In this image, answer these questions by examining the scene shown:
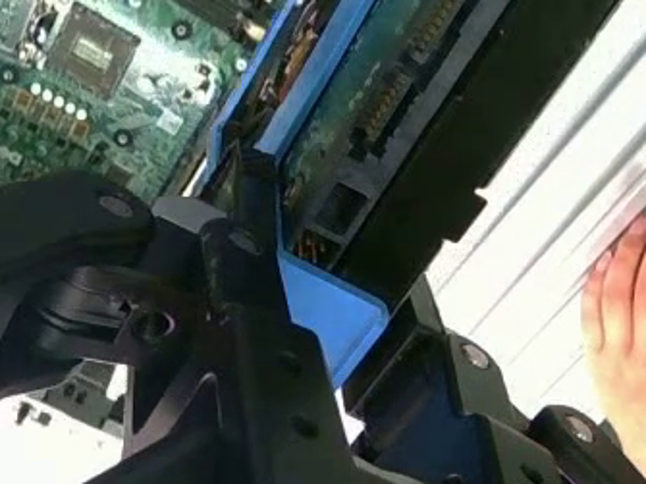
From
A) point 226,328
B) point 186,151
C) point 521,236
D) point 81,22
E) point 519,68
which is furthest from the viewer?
point 521,236

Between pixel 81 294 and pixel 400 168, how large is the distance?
5.5 cm

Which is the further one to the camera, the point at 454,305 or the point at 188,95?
the point at 454,305

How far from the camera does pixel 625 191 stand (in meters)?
0.508

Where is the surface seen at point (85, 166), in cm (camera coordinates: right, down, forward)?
(-14.8, -4.7, 46.8)

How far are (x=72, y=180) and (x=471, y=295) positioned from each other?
45.3 centimetres

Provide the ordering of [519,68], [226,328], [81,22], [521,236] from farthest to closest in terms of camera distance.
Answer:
[521,236]
[81,22]
[519,68]
[226,328]

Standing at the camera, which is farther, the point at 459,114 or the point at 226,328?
the point at 459,114

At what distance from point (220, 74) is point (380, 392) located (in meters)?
0.344

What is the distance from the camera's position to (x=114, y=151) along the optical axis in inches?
18.26

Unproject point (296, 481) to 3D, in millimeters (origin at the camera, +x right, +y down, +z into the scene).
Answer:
(-3, 24, 75)

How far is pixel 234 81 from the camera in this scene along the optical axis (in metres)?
0.452

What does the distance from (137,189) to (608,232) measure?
1.016ft

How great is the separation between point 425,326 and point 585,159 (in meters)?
0.396

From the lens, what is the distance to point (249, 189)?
0.459 feet

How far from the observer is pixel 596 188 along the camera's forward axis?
1.660ft

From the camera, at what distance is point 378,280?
13.5 cm

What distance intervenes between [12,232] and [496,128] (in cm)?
7.5

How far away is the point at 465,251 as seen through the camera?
0.524 m

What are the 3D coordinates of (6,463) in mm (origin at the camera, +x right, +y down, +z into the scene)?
(-254, 178, 591)

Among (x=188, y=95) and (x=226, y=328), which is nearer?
(x=226, y=328)

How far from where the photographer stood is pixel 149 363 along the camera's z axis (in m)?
0.111

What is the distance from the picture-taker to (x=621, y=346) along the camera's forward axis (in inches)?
20.47
